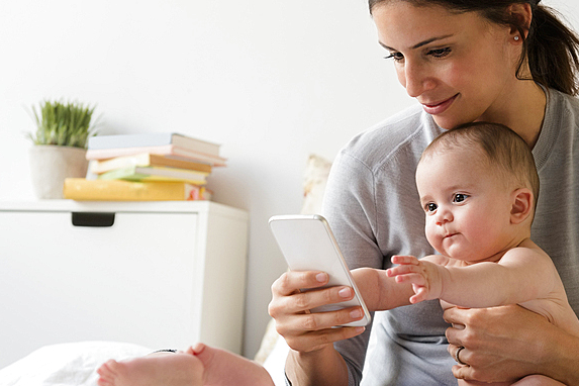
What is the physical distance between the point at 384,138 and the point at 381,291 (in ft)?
0.92

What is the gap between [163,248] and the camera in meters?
2.07

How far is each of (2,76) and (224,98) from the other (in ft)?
2.55

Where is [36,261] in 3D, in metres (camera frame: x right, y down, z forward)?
(-0.70, 0.19, 2.16)

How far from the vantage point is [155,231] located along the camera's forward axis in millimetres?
2085

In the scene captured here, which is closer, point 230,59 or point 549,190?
point 549,190

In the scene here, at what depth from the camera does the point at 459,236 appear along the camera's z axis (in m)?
1.03

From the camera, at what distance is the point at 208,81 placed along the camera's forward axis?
2.39 m

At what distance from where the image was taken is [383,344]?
47.9 inches

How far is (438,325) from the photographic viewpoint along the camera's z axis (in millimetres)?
1160

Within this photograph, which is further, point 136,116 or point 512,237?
point 136,116

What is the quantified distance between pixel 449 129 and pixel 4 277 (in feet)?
4.98

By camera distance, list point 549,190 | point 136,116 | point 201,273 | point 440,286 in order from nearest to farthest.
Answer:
point 440,286 → point 549,190 → point 201,273 → point 136,116

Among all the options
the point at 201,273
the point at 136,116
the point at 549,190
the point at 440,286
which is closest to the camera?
the point at 440,286

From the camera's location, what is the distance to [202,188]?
2228 millimetres

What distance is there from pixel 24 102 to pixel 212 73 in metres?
0.65

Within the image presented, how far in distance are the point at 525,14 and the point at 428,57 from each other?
0.55 ft

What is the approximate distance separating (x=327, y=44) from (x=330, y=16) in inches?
3.3

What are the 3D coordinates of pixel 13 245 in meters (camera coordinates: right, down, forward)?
(-0.77, 0.15, 2.19)

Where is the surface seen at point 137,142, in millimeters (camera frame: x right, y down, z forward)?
(-412, -135, 2141)

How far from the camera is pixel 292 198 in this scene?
2.30m

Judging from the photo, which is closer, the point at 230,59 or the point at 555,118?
the point at 555,118

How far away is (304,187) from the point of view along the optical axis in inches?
87.1
